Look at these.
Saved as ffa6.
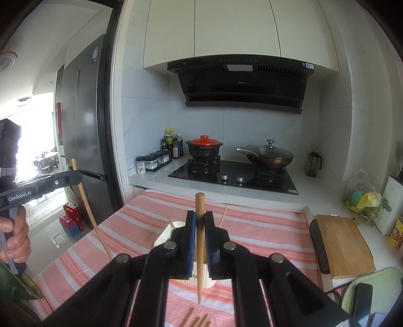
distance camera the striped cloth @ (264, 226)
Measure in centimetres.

56 centimeters

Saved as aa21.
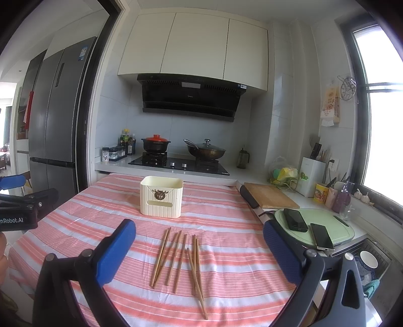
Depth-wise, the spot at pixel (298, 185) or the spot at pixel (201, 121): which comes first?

The spot at pixel (298, 185)

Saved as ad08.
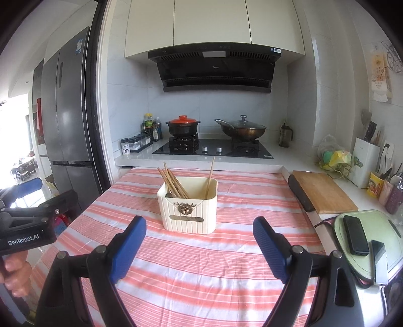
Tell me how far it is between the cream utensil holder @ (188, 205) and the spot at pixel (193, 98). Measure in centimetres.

111 centimeters

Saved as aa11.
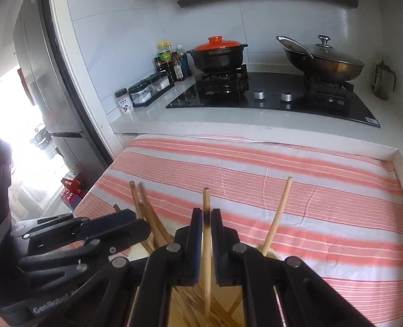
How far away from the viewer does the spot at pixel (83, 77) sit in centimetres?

49 centimeters

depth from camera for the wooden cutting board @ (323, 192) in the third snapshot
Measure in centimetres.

45 centimeters

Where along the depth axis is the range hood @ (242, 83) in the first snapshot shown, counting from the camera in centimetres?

87 centimeters

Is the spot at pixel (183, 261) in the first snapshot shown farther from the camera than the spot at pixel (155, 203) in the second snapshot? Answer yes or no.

No

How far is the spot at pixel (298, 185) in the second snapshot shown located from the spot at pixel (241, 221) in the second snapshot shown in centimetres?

60 centimeters

